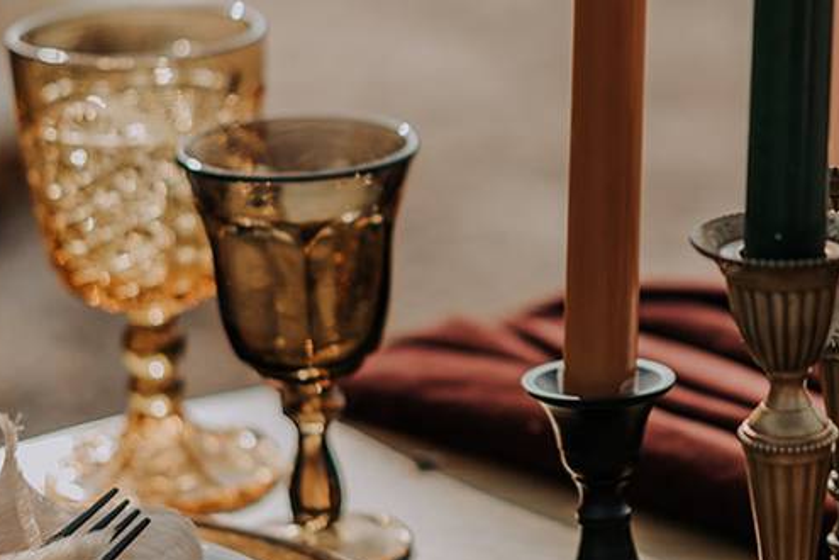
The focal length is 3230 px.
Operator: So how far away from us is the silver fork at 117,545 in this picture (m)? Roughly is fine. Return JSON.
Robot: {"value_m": 1.1}
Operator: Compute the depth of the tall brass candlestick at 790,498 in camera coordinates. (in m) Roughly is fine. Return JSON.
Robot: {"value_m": 1.0}
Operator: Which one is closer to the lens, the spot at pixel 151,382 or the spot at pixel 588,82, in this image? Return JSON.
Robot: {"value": "spot at pixel 588,82"}
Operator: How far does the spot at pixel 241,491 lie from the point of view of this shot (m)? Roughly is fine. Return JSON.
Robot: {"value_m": 1.4}
